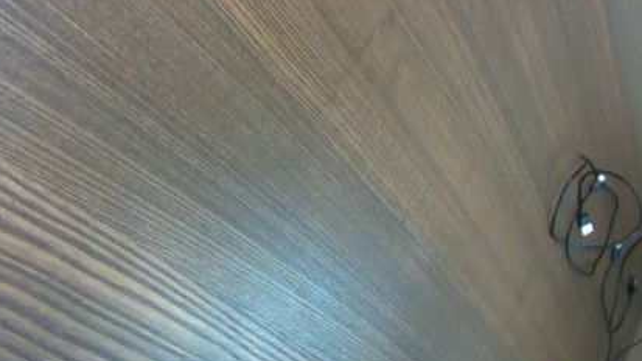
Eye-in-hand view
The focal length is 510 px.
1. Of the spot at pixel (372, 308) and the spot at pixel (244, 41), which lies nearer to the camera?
spot at pixel (244, 41)
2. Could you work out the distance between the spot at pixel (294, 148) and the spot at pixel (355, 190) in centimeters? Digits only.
6.4
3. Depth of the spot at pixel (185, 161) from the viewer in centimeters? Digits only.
25.8
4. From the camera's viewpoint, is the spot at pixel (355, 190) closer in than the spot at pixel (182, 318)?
no
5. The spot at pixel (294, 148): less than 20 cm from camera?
no
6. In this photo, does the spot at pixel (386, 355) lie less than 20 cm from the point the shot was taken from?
no
